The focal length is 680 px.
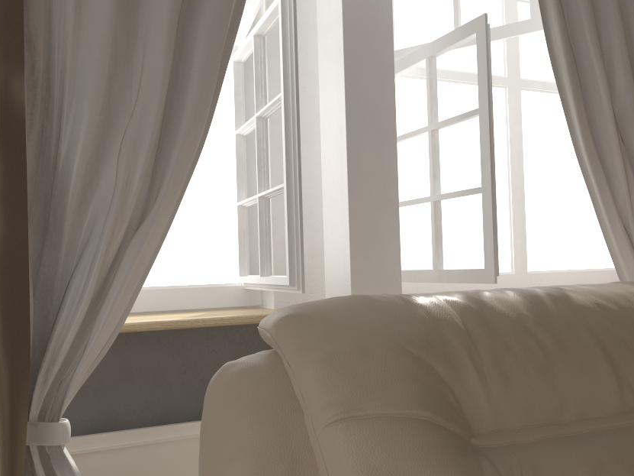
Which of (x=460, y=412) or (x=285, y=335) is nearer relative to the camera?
(x=460, y=412)

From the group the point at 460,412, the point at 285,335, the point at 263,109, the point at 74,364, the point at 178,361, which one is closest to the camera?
the point at 460,412

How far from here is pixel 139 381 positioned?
2322 mm

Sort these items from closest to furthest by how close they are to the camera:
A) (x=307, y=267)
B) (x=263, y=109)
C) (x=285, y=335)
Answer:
(x=285, y=335) < (x=263, y=109) < (x=307, y=267)

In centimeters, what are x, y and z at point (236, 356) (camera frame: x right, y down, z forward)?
(-29, 43, 247)

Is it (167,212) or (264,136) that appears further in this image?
(264,136)

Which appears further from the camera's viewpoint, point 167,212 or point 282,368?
point 167,212

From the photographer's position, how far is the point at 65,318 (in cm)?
156

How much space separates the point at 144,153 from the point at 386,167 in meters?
0.98

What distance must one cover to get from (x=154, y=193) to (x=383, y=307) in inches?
30.0

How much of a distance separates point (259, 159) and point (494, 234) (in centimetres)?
83

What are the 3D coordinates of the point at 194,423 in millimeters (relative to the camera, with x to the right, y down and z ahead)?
(-414, 628, 2283)

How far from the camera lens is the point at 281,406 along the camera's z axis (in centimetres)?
113

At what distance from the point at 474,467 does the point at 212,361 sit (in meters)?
1.56

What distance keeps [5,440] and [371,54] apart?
1645 mm

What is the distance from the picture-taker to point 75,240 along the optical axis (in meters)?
1.63

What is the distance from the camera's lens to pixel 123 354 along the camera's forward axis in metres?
2.30

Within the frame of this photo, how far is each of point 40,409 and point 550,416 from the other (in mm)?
1112

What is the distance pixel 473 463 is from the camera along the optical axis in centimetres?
101

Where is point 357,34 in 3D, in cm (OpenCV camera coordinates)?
(14, -70, 233)

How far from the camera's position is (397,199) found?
2.37 meters

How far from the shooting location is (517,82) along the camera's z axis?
325 cm

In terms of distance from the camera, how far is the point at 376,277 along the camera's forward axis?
2319mm
